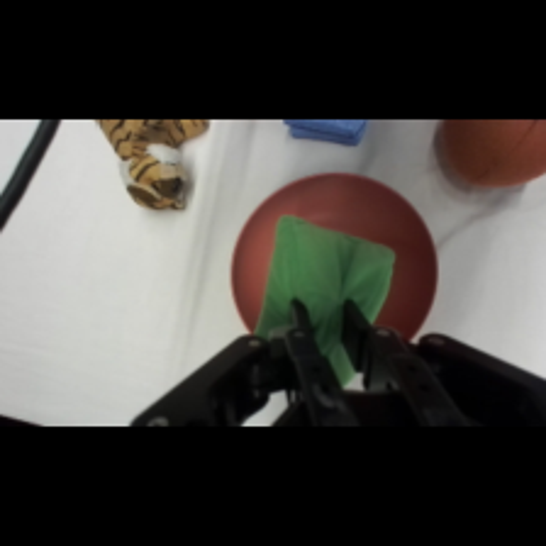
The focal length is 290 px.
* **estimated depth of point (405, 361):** 9.3 cm
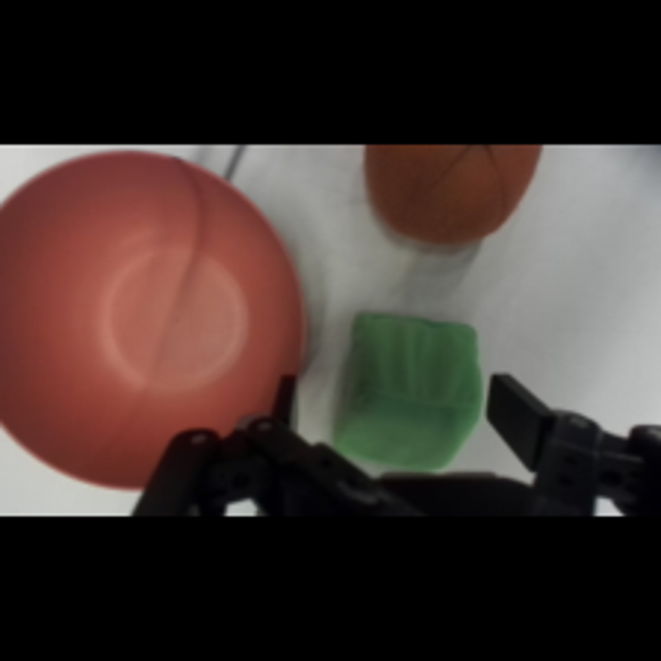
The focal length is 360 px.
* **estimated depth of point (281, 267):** 19.4 cm
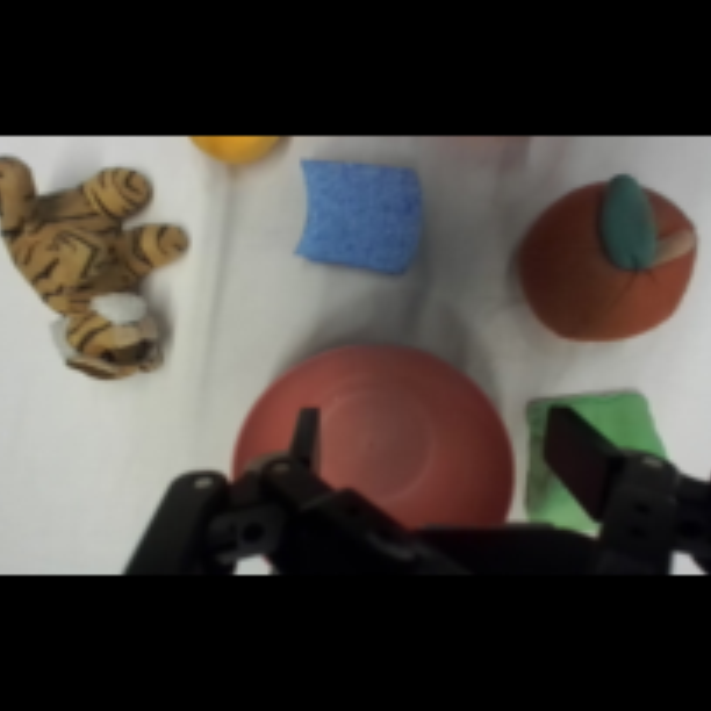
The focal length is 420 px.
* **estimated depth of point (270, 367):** 31.5 cm
